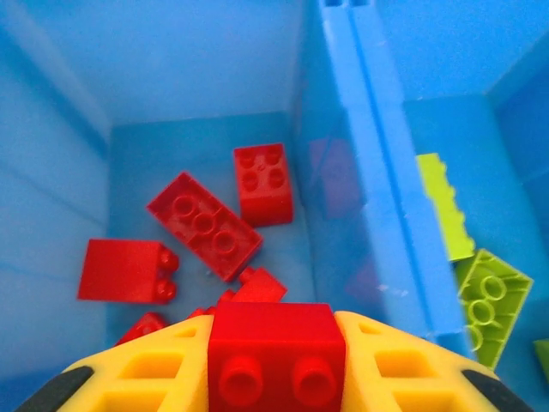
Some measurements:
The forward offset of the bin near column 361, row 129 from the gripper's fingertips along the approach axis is 0.05 meters.
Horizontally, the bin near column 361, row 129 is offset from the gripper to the right.
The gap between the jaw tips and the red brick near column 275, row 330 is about 0.02 meters.
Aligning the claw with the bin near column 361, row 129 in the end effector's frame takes 0.03 meters to the right and 0.05 meters up.
